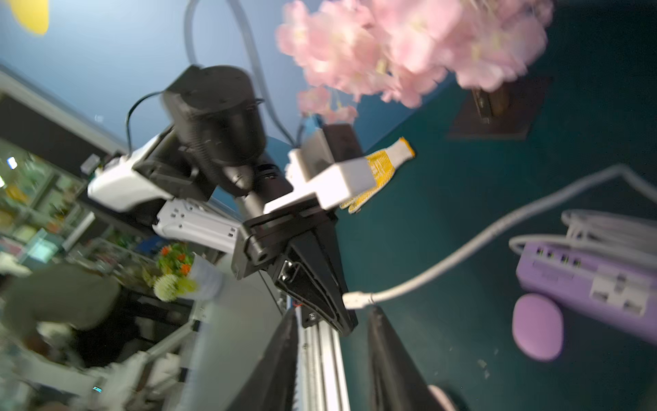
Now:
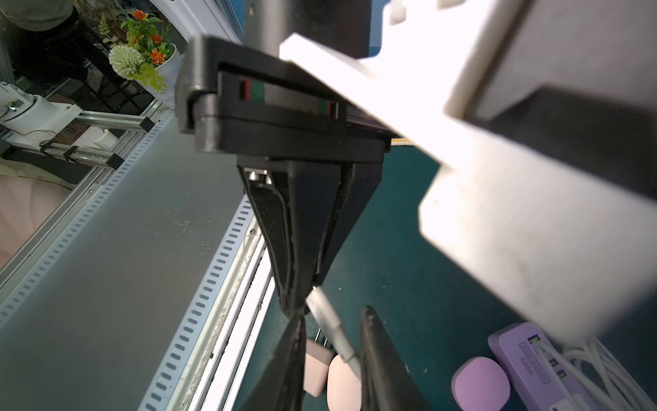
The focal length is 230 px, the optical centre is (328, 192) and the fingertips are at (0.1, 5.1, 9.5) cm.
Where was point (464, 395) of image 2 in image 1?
[529, 342]
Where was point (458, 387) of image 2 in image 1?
[520, 339]
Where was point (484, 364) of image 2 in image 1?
[525, 302]
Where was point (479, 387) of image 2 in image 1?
[535, 326]
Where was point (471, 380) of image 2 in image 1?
[525, 325]
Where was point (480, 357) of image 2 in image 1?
[519, 300]
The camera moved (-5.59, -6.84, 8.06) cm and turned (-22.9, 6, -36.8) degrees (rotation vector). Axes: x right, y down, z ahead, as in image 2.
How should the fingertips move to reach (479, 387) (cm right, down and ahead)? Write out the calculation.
Match in image 1: (535, 326)
Lens distortion: small, but non-square pixels can throw off triangulation
Estimated depth ~ 24.7 cm
Right of the camera ~ 16.1 cm
Down from the camera ~ 19.6 cm
Offset = (right, down, depth) - fingertips = (16.1, 19.6, 24.7) - (0.1, 5.1, 9.5) = (16.0, 14.5, 15.2) cm
Would closing now pinch that exact spot? no
